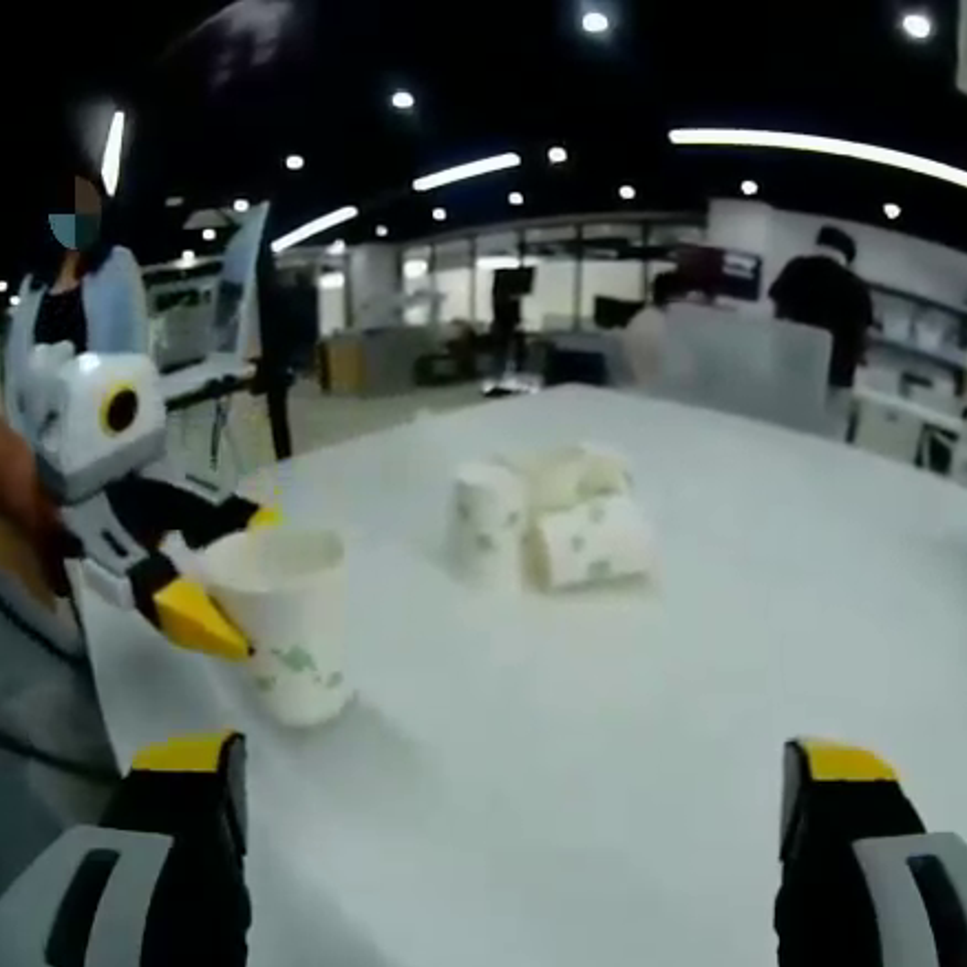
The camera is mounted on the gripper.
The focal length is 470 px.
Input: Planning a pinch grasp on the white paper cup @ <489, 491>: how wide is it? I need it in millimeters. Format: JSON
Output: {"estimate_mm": 57}
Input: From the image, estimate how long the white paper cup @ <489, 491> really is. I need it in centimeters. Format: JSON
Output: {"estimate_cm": 9.3}
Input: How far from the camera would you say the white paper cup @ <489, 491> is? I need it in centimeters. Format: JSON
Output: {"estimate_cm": 33.3}
